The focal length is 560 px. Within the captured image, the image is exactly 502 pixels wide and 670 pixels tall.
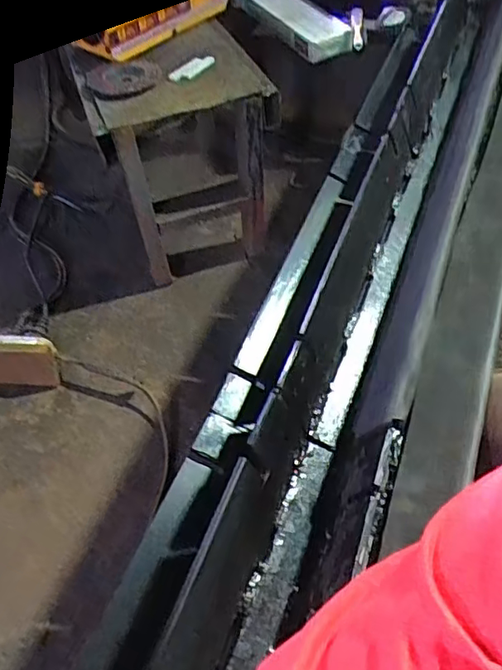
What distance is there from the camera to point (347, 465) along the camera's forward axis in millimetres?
406

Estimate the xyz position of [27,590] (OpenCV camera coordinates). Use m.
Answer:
(-0.255, 0.293, 0.642)

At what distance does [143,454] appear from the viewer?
73.4 cm

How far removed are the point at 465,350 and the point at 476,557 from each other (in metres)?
0.284

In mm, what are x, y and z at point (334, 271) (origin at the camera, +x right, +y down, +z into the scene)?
(71, -54, 482)

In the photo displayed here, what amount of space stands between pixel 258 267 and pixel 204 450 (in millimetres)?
530

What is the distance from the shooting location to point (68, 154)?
3.788 ft

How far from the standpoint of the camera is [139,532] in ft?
2.192

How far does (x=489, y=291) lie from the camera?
1.701 feet

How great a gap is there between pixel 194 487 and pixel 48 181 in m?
0.891

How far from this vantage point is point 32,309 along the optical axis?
0.883m

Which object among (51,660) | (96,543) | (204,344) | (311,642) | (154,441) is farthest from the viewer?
(204,344)

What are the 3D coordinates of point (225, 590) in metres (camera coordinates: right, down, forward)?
(-0.016, 0.163, 0.357)

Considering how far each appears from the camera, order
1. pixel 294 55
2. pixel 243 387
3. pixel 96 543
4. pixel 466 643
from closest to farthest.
pixel 466 643
pixel 243 387
pixel 96 543
pixel 294 55

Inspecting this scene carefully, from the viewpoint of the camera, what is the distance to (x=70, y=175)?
3.640 feet

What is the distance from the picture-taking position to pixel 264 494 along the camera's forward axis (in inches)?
15.41

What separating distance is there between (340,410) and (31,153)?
3.151ft

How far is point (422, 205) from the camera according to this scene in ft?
2.011

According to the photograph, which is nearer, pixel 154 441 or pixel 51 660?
pixel 51 660

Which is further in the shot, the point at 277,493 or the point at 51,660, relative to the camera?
the point at 51,660

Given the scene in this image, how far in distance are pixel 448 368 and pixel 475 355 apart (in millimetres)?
27

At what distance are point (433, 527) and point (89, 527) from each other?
0.538 meters

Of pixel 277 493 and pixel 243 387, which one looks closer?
pixel 277 493
